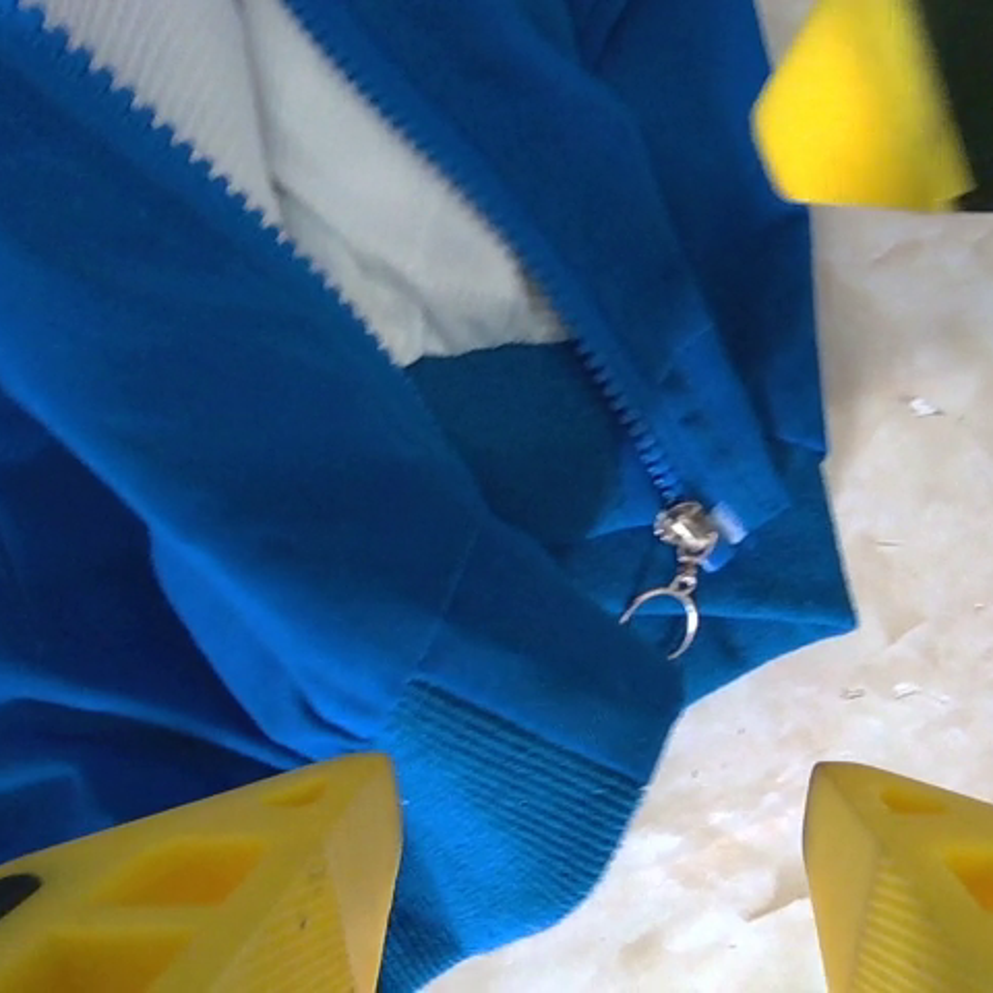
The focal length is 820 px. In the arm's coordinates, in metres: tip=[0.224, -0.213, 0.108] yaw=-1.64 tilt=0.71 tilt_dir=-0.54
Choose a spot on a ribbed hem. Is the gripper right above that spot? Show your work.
Ribbed hem: pixel (497, 797)
Going straight down, the gripper lands at: (530, 763)
Gap right in the picture ≈ -0.005 m
Gap up in the picture ≈ -0.005 m
Picture right, in the arm's axes = (cos(yaw), sin(yaw)) = (cos(-1.64), sin(-1.64)) = (-0.069, -0.998)
Picture up, in the arm's axes = (-sin(yaw), cos(yaw)) = (0.998, -0.069)
Move = gap right × picture right + gap up × picture up = -0.005 × (-0.069, -0.998) + (-0.005) × (0.998, -0.069) = (-0.005, 0.005) m
Goal = tip + move = (0.224, -0.213) + (-0.005, 0.005) = (0.219, -0.208) m
Distance to move = √((-0.005)² + 0.005²) = 0.007 m
Lined up (within 0.02 m)? 0.007 < 0.02, so yes
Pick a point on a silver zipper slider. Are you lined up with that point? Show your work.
Silver zipper slider: pixel (683, 532)
Going straight down, the gripper lands at: (530, 763)
Gap right in the picture ≈ 0.046 m
Gap up in the picture ≈ 0.041 m
Picture right, in the arm's axes = (cos(yaw), sin(yaw)) = (cos(-1.64), sin(-1.64)) = (-0.069, -0.998)
Picture up, in the arm's axes = (-sin(yaw), cos(yaw)) = (0.998, -0.069)
Move = gap right × picture right + gap up × picture up = 0.046 × (-0.069, -0.998) + 0.041 × (0.998, -0.069) = (0.038, -0.049) m
Goal = tip + move = (0.224, -0.213) + (0.038, -0.049) = (0.262, -0.262) m
Distance to move = √(0.038² + (-0.049)²) = 0.062 m
Lined up (within 0.02 m)? 0.062 ≥ 0.02, so no
